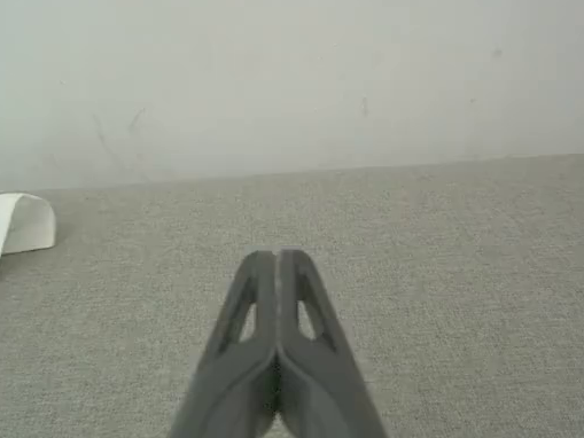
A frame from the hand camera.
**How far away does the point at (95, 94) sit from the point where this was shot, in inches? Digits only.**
20.9

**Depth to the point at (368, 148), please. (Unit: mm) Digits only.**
576

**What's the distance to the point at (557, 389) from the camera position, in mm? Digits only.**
251

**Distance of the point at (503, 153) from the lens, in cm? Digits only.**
58.5

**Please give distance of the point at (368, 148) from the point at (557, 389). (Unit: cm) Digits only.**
35.9

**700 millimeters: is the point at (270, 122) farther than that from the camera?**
no

